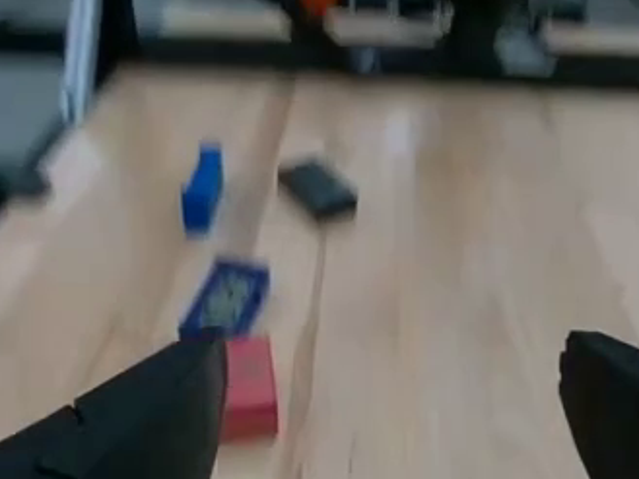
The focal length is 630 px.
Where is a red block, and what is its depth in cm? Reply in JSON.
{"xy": [251, 415], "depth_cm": 29.8}
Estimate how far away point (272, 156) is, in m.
0.52
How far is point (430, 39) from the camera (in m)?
0.67
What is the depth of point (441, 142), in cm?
54.5
